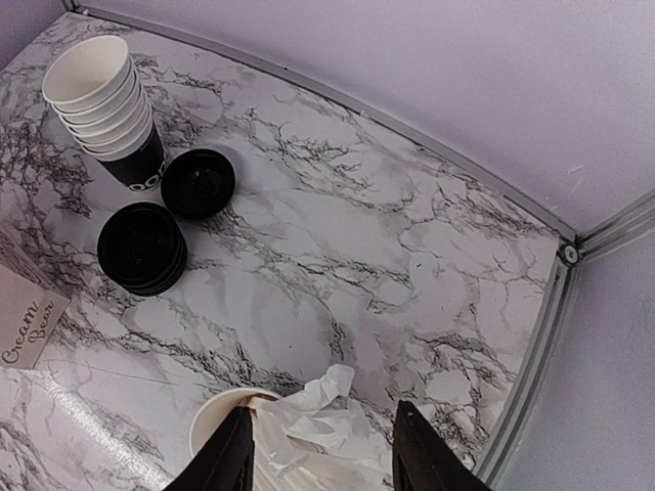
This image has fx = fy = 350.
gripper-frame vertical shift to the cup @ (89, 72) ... 12 centimetres up.
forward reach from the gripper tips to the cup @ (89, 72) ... 24 centimetres.
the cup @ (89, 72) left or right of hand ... Left.
